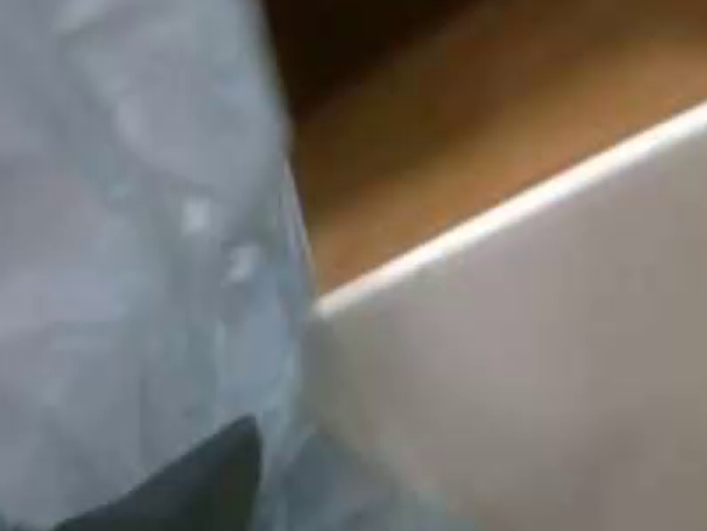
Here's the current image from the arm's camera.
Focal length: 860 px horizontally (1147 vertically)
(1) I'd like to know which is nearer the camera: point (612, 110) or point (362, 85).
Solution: point (612, 110)
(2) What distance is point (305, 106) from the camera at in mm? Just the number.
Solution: 747
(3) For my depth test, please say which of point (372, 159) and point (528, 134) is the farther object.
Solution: point (372, 159)
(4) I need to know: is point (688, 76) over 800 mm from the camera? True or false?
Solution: false
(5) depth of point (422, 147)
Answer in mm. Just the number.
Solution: 620
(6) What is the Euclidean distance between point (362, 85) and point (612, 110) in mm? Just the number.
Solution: 247
